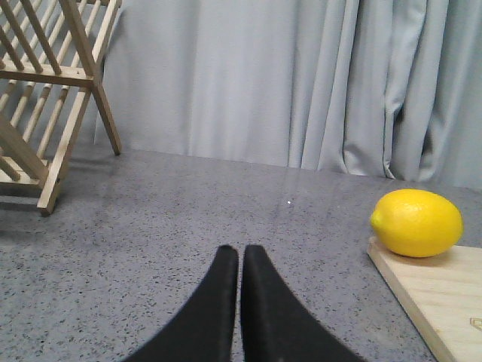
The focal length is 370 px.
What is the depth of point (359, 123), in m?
0.698
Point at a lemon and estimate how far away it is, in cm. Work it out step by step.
Pixel: (417, 222)
Endpoints: (416, 189), (416, 256)
Span in the image = 256 - 189 = 67 px
Physical span ≈ 6.3 cm
Distance = focal length × physical span / span in the image = 370 × 6.3 / 67 = 34.8 cm
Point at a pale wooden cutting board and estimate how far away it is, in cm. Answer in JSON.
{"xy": [437, 289], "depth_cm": 31.2}
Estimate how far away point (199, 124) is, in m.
0.723
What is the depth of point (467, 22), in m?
0.649
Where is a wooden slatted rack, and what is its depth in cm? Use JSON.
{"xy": [31, 65], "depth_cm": 47.2}
